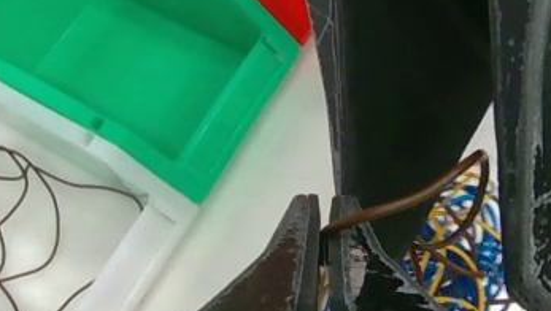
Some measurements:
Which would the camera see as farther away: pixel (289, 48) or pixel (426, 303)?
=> pixel (289, 48)
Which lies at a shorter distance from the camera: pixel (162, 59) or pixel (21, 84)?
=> pixel (21, 84)
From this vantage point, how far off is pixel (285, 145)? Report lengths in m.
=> 0.448 meters
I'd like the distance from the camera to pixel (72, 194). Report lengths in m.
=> 0.454 meters
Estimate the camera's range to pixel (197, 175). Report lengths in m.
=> 0.408 meters
